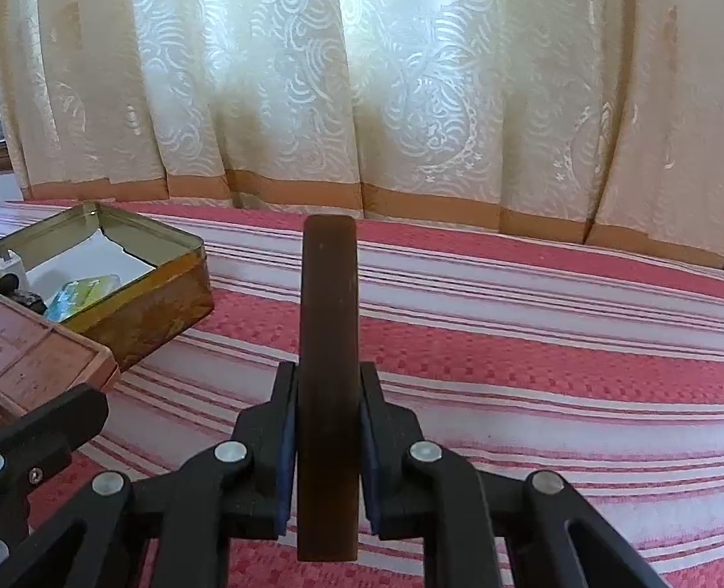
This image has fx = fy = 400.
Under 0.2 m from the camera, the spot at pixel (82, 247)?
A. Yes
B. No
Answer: B
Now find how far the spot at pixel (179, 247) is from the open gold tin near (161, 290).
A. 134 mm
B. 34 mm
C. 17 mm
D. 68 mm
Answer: D
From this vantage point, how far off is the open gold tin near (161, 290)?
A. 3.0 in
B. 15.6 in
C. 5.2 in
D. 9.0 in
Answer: D
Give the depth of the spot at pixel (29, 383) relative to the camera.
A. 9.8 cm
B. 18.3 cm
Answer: A
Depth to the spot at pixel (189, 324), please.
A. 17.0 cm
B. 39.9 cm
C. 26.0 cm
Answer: C
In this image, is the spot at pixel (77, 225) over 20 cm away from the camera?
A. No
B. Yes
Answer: B
